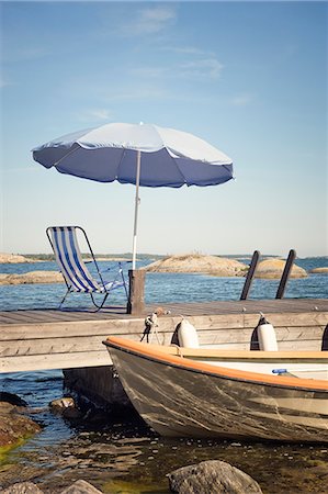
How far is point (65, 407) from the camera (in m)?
8.516
